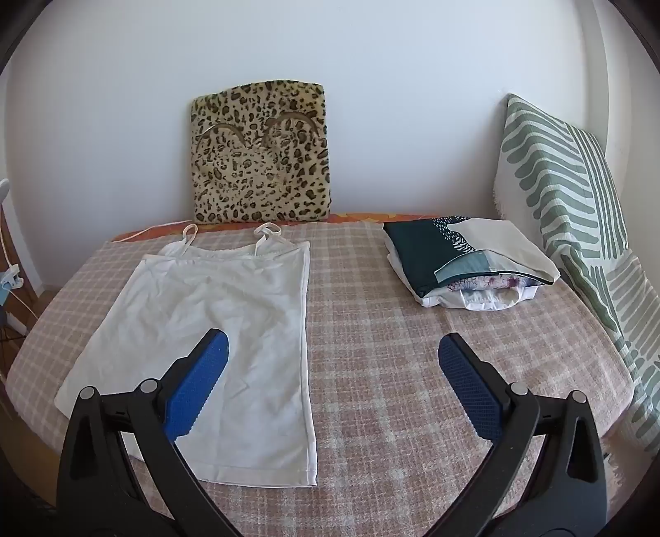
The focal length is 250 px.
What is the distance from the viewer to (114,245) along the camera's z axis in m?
0.545

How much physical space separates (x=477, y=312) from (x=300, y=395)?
0.873 feet

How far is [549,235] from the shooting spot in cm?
46.0

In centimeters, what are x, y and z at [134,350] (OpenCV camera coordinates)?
(-26.7, 11.9, 25.4)

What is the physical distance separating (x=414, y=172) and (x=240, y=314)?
1.903ft

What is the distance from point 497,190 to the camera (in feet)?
2.087

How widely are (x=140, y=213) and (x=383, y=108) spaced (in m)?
0.816

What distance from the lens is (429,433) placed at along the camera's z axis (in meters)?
0.187

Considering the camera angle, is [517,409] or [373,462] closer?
[517,409]

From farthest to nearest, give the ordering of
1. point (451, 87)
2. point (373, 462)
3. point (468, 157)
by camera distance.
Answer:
1. point (468, 157)
2. point (451, 87)
3. point (373, 462)

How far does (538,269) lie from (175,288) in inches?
23.38

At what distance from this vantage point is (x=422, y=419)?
0.663 ft

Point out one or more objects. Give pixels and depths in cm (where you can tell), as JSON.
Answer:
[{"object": "green-striped pillow", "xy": [569, 215]}, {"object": "bedspread", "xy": [392, 339], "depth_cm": 29.4}]

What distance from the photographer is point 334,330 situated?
1.011 feet

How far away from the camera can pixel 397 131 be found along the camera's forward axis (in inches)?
23.64

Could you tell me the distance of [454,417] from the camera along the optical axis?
19.8 centimetres

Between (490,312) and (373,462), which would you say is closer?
(373,462)

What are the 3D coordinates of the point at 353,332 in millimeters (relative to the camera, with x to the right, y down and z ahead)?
(26, 87, 305)
